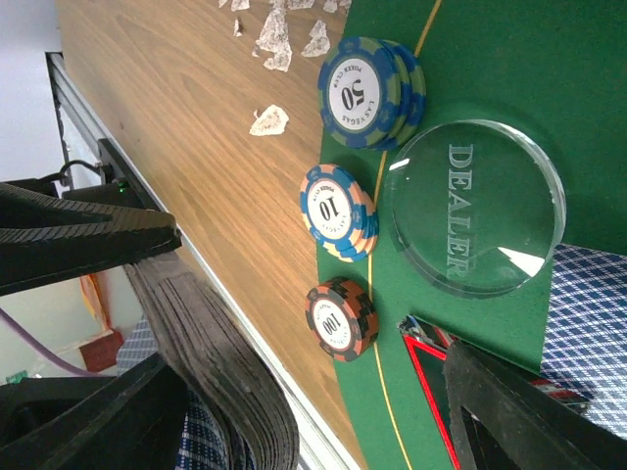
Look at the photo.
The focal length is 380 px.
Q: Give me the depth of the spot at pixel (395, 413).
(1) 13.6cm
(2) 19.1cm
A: 2
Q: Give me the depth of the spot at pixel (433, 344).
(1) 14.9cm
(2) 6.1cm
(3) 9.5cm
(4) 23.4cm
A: 1
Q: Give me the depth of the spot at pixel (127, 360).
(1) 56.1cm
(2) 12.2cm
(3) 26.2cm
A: 2
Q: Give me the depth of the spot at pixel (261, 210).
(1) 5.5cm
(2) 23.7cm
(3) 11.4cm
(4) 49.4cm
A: 2
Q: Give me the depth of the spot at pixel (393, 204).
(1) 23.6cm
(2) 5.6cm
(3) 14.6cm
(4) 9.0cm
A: 3
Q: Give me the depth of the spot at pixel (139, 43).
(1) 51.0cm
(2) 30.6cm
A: 2
